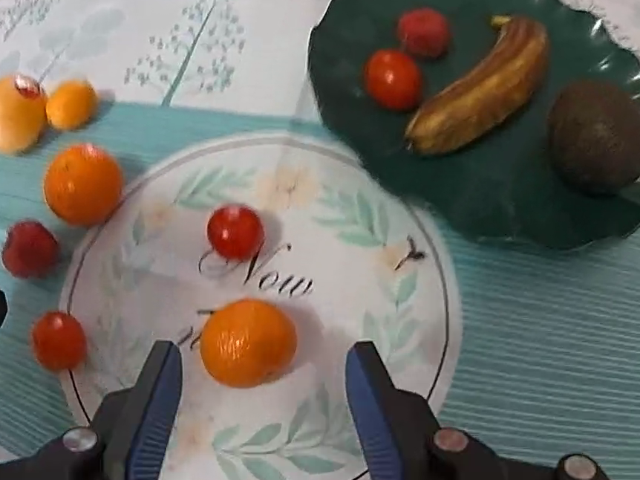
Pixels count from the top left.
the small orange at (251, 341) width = 40 millimetres
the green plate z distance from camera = 216 millimetres
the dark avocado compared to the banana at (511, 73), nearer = The dark avocado
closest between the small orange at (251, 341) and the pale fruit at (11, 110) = The small orange
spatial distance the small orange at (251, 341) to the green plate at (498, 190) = 150 millimetres
